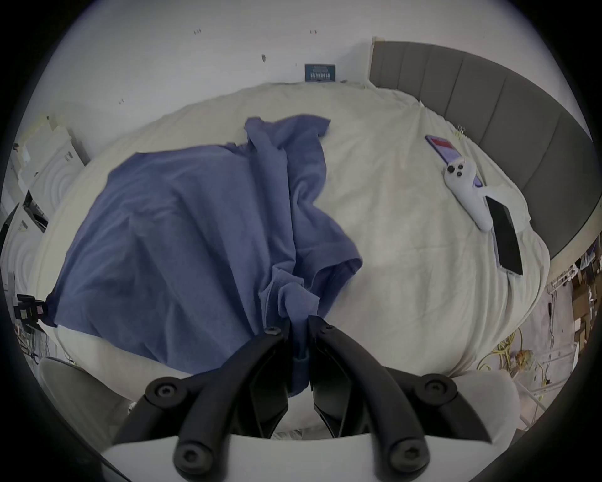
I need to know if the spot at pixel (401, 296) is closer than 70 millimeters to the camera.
no
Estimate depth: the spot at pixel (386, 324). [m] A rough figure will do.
0.13 meters from the camera.
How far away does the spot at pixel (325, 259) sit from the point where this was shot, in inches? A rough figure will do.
I'd say 6 inches.
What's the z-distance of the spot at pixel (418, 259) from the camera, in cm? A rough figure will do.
I'd estimate 16 centimeters.
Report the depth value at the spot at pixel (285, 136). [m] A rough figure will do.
0.25 meters or so.
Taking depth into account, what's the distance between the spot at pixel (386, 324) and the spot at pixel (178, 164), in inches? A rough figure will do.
approx 14 inches
